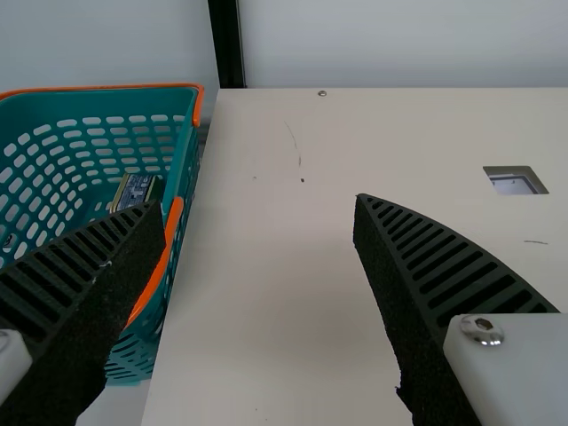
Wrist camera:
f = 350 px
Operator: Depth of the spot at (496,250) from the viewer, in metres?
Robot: Around 0.366 metres.
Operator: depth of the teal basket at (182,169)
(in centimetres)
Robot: Maybe 34.0 centimetres.
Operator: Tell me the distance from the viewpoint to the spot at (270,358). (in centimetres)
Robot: About 28.7 centimetres.
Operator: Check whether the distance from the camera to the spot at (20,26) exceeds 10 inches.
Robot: yes
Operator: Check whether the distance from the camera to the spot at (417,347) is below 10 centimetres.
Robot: yes
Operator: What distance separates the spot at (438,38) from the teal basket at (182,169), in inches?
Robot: Best guess: 19.0 inches.
